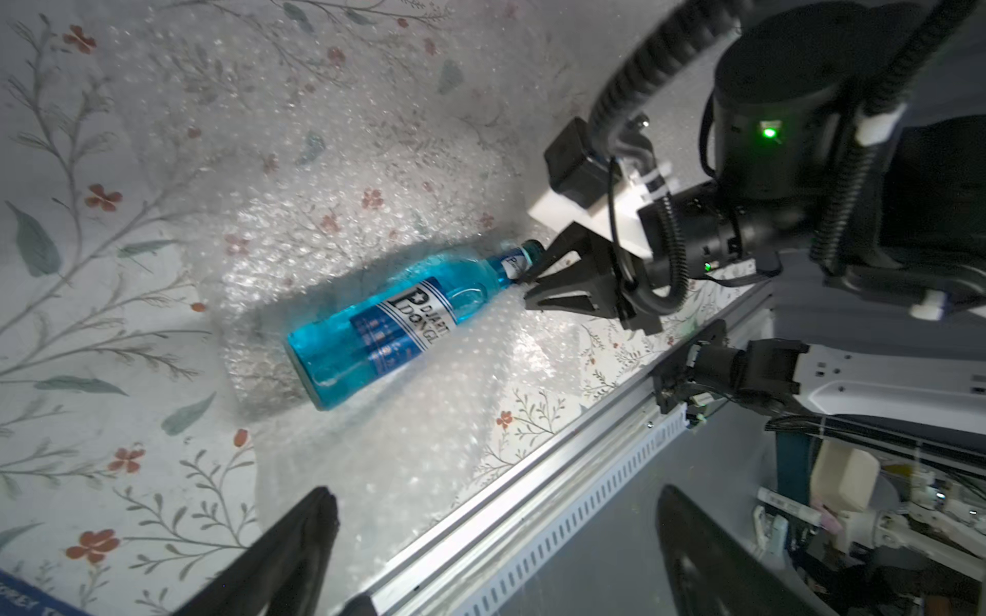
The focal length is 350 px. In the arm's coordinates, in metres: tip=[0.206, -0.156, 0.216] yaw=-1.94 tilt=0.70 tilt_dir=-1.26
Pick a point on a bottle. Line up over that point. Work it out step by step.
Bottle: at (347, 349)
Going straight down, the gripper lands at: (366, 383)
Offset right in the image ≈ -0.011 m
Offset up in the image ≈ 0.021 m
Image right, in the arm's axes = (cos(yaw), sin(yaw)) = (cos(-1.94), sin(-1.94)) = (-0.361, -0.933)
Image up, in the arm's axes = (-sin(yaw), cos(yaw)) = (0.933, -0.361)
Move = offset right · image right + offset up · image up = -0.011 · (-0.361, -0.933) + 0.021 · (0.933, -0.361) = (0.024, 0.003) m
Goal = tip + move = (0.206, -0.156) + (0.024, 0.003) = (0.230, -0.153) m
Distance to move = √(0.024² + 0.003²) = 0.024 m
Lined up to begin with (within 0.02 m)? 0.024 ≥ 0.02, so no
